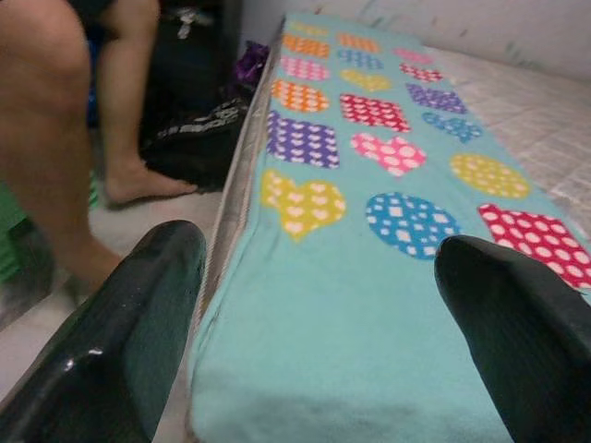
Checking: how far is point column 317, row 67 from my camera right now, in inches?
34.4 in
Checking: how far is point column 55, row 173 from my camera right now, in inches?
20.4 in
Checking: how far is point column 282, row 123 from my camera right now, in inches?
24.4 in
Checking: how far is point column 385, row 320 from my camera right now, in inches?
13.7 in
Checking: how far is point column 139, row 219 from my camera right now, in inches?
37.2 in
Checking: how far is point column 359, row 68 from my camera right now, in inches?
36.8 in
